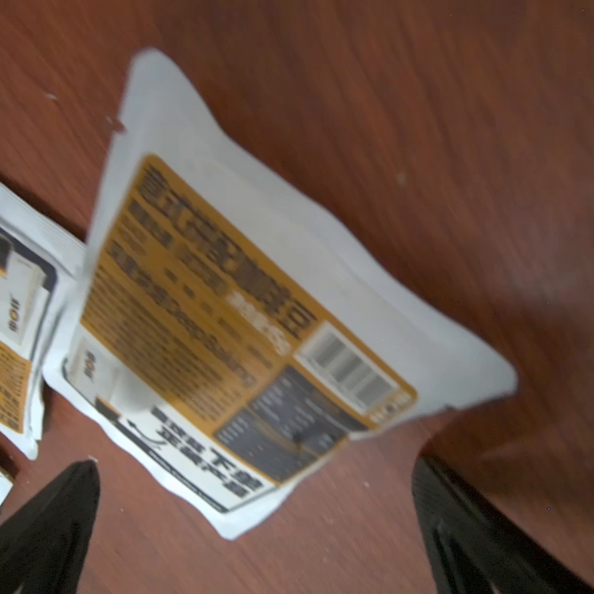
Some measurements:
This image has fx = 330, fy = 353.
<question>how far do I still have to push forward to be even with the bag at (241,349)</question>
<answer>11 mm</answer>
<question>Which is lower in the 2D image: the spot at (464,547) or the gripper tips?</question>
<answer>the spot at (464,547)</answer>
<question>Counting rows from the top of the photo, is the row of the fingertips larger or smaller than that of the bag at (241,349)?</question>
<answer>larger</answer>
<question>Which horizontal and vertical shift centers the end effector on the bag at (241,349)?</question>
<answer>5 mm left and 35 mm up</answer>
